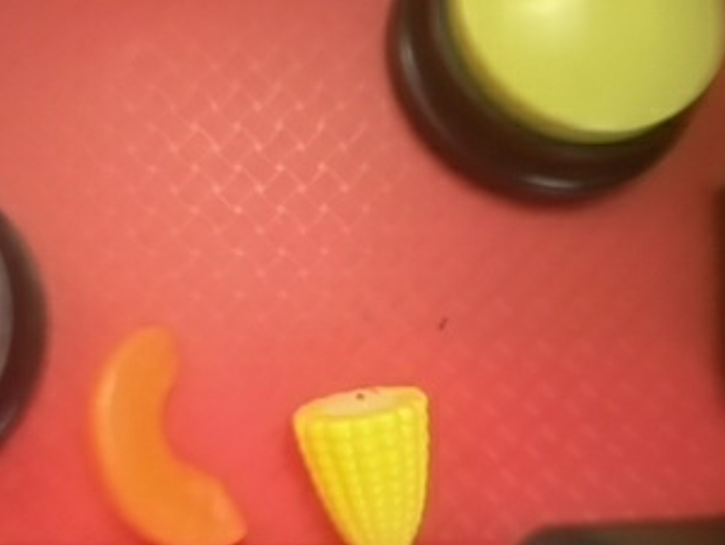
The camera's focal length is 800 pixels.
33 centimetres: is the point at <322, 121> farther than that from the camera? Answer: no
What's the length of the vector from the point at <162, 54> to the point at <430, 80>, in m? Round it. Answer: roughly 0.08 metres
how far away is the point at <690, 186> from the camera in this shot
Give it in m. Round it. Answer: Roughly 0.26 metres.
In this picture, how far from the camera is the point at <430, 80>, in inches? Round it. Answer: Close to 9 inches.
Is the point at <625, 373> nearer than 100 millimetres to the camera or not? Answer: no
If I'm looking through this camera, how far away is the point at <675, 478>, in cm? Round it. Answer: Depth: 24 centimetres.
